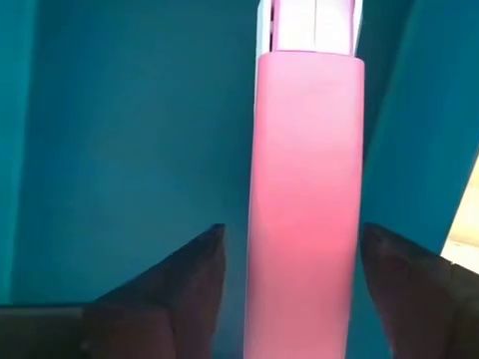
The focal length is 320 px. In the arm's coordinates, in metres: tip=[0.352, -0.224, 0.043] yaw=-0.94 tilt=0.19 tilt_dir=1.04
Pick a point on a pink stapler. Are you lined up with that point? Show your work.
Pink stapler: at (309, 81)
Going straight down, the gripper lands at: (296, 236)
Gap right in the image ≈ 0.002 m
Gap up in the image ≈ 0.050 m
Image right, in the arm's axes = (cos(yaw), sin(yaw)) = (cos(-0.94), sin(-0.94)) = (0.590, -0.808)
Image up, in the arm's axes = (-sin(yaw), cos(yaw)) = (0.808, 0.590)
Move = gap right × image right + gap up × image up = 0.002 × (0.590, -0.808) + 0.050 × (0.808, 0.590) = (0.042, 0.028) m
New position = tip + move = (0.352, -0.224) + (0.042, 0.028) = (0.394, -0.196) m
Distance to move = √(0.042² + 0.028²) = 0.050 m
Lined up (within 0.02 m)? 0.050 ≥ 0.02, so no
